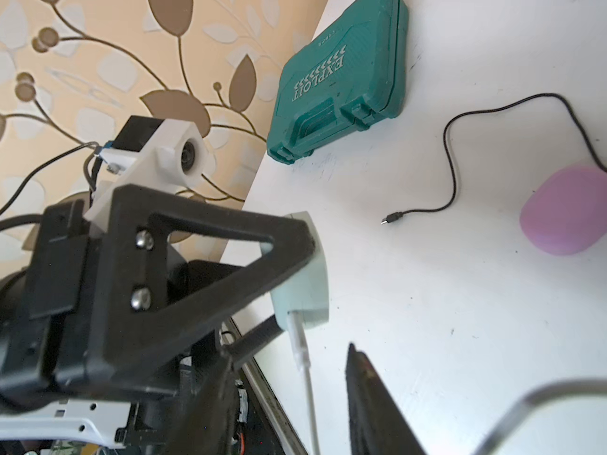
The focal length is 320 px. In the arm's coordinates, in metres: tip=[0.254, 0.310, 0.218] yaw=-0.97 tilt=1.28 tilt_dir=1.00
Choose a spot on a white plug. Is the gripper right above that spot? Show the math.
White plug: at (298, 339)
Spot straight below the gripper: (550, 409)
Gap right in the picture ≈ -0.023 m
Gap up in the picture ≈ 0.017 m
Picture right, in the arm's axes = (cos(yaw), sin(yaw)) = (cos(-0.97), sin(-0.97)) = (0.565, -0.825)
Picture up, in the arm's axes = (-sin(yaw), cos(yaw)) = (0.825, 0.565)
Move = gap right * picture right + gap up * picture up = -0.023 * (0.565, -0.825) + 0.017 * (0.825, 0.565) = (0.001, 0.029) m
Goal = tip + move = (0.254, 0.310) + (0.001, 0.029) = (0.255, 0.339) m
Distance to move = sqrt(0.001^2 + 0.029^2) = 0.029 m
Lined up (within 0.02 m)? 0.029 >= 0.02, so no
